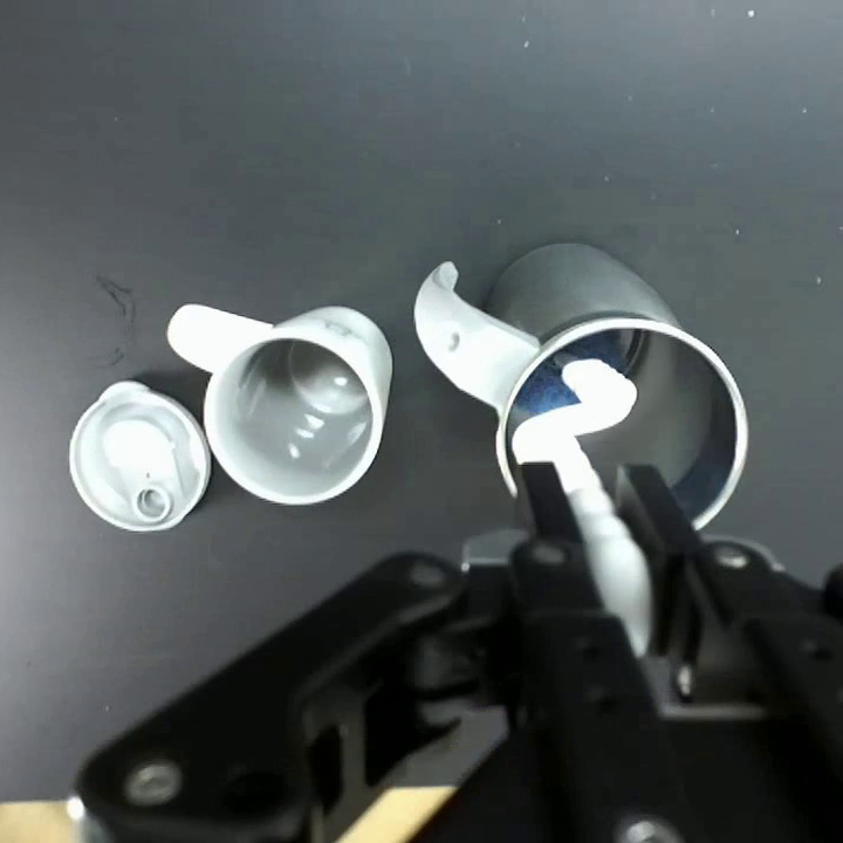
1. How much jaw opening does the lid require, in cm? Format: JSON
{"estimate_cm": 8.9}
